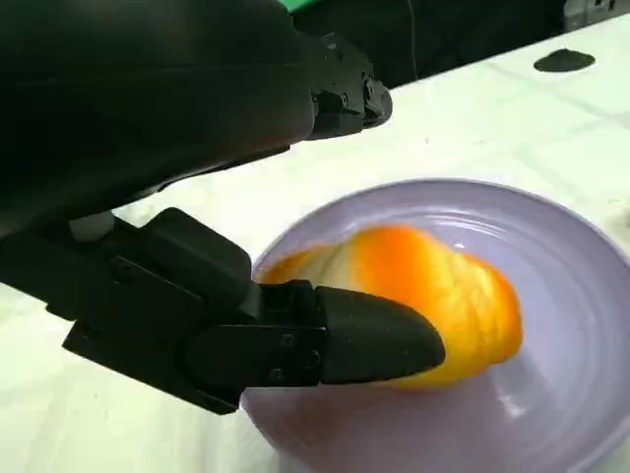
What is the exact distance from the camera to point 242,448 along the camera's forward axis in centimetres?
18.8

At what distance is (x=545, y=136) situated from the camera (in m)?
0.340

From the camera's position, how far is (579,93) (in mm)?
385

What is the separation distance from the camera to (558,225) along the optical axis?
0.738ft

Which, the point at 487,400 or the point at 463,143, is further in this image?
the point at 463,143

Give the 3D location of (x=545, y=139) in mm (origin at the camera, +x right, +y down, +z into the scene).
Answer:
(197, -86, 336)

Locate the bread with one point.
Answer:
(432,296)

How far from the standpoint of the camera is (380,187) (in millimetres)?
277

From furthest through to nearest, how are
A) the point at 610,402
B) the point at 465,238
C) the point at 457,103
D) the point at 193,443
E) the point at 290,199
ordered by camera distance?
the point at 457,103 → the point at 290,199 → the point at 465,238 → the point at 193,443 → the point at 610,402

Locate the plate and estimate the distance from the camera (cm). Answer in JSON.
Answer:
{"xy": [581, 325], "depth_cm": 19.1}

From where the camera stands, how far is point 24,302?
324mm

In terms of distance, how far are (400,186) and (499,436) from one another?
16.6 cm

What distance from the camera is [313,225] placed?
0.278 m

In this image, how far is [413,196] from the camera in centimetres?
27.6

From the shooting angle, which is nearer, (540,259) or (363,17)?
(540,259)

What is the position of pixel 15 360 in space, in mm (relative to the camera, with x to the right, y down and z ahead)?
(-216, 87, 272)

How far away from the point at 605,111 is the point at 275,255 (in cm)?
32.8

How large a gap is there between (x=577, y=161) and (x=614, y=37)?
295 millimetres
